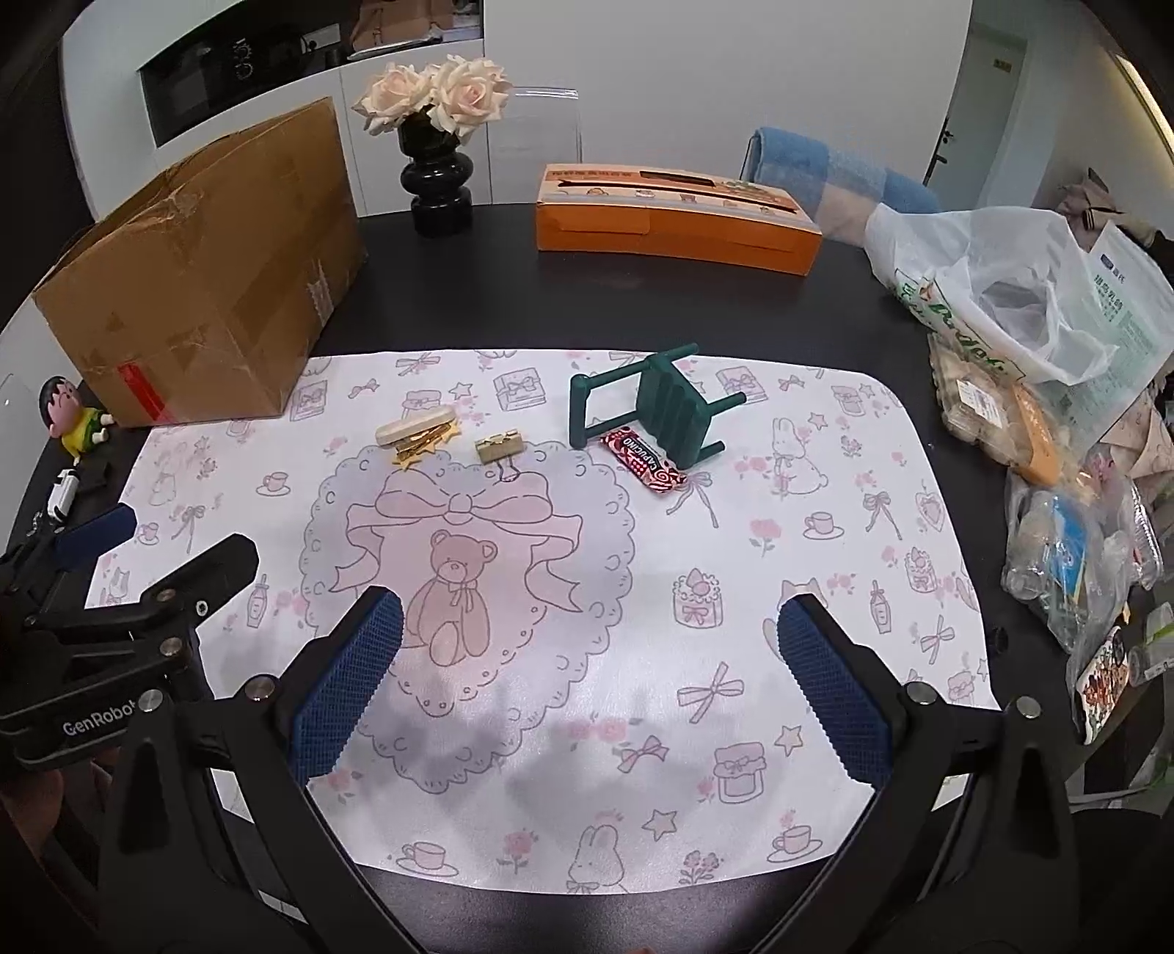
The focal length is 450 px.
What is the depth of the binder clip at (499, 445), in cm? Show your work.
Physical span: about 3.3 cm
Edge pixels: (477, 453), (522, 438)
Apparent span = sqrt((522 - 477)^2 + (453 - 438)^2) = 47 px
Distance from the camera = focal length * physical span / apparent span = 450 * 3.3 / 47 = 31.6 cm
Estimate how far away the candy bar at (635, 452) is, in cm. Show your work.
Physical span: about 6.1 cm
Edge pixels: (612, 431), (674, 489)
Apparent span = sqrt((674 - 612)^2 + (489 - 431)^2) = 85 px
Distance from the camera = focal length * physical span / apparent span = 450 * 6.1 / 85 = 32.3 cm
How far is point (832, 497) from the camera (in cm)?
30.6
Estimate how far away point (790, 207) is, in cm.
46.8
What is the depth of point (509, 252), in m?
0.477
